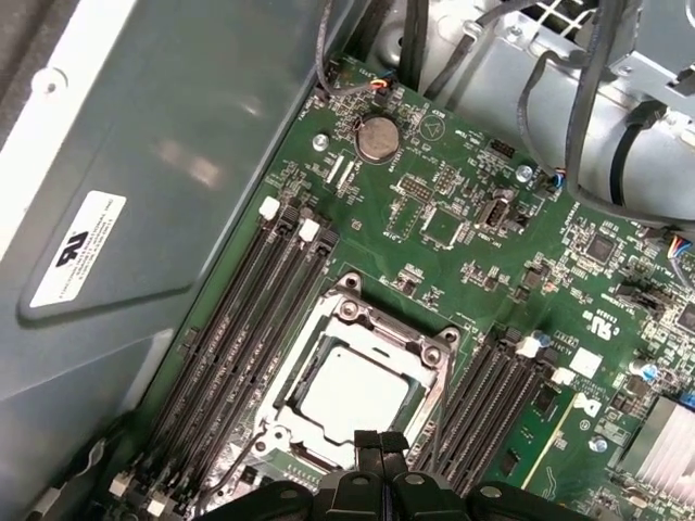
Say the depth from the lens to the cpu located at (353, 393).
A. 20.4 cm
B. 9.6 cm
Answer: A. 20.4 cm
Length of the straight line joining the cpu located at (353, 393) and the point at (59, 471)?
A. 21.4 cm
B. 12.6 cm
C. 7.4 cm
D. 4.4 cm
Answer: B. 12.6 cm
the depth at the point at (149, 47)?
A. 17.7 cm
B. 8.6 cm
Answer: B. 8.6 cm
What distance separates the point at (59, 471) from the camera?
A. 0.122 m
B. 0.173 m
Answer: B. 0.173 m
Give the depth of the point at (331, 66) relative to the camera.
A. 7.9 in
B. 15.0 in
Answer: A. 7.9 in
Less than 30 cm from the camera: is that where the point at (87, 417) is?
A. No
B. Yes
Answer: B. Yes
